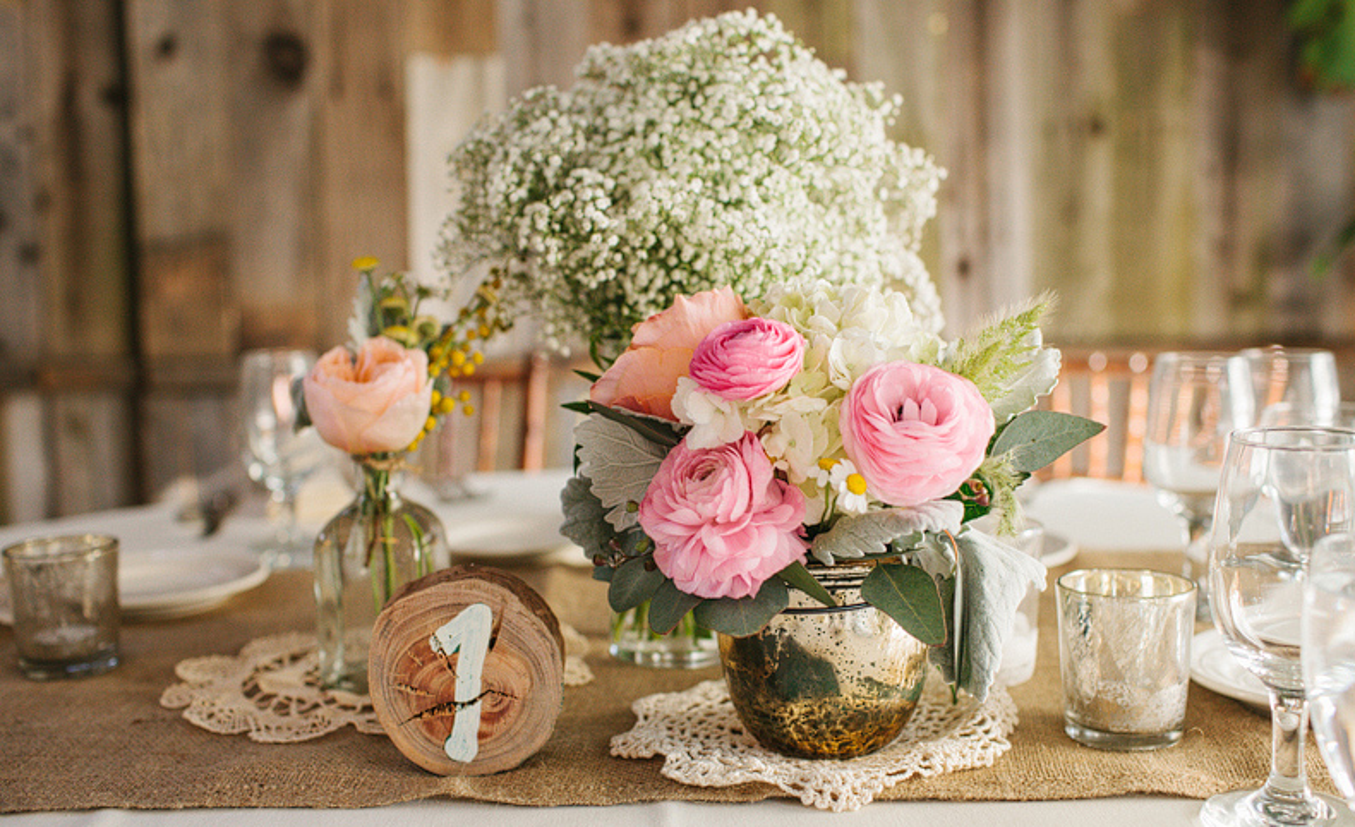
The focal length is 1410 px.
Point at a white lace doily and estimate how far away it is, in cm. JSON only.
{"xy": [290, 692], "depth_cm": 68.0}
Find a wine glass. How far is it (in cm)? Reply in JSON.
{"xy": [1192, 441], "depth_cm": 76.2}
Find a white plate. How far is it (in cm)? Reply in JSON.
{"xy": [506, 536], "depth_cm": 94.3}
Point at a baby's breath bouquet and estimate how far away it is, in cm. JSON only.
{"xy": [688, 184], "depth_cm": 70.0}
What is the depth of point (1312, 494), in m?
0.54
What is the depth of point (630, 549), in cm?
59.2
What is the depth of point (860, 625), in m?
0.58
